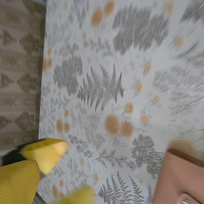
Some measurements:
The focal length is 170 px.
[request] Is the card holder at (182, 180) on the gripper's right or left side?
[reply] Right
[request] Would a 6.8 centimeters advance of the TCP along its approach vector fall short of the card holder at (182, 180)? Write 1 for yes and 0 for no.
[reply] 1
